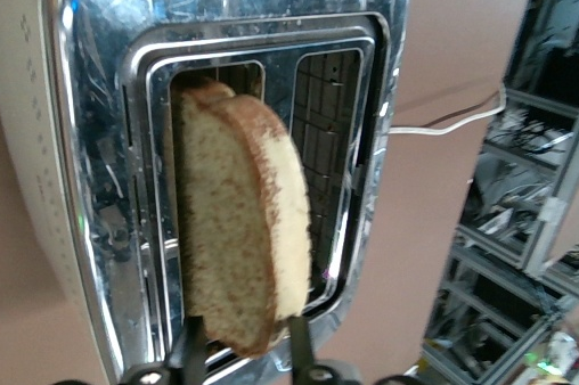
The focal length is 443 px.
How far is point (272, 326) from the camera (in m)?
0.16
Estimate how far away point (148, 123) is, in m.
0.14
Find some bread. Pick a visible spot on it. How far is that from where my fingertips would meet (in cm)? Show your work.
Where the fingertips would meet: pixel (247, 340), depth: about 16.4 cm
Bread: pixel (240, 236), depth: about 15.7 cm
Forward = object depth - fingertip depth = 15.7 - 16.4 = -0.7 cm
Right of the fingertips: about -0.2 cm
Down from the fingertips: about -4.0 cm
Total distance = sqrt(forward^2 + right^2 + down^2) = sqrt((-0.7)^2 + (-0.2)^2 + (-4.0)^2) = 4.1 cm
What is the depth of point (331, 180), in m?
0.22
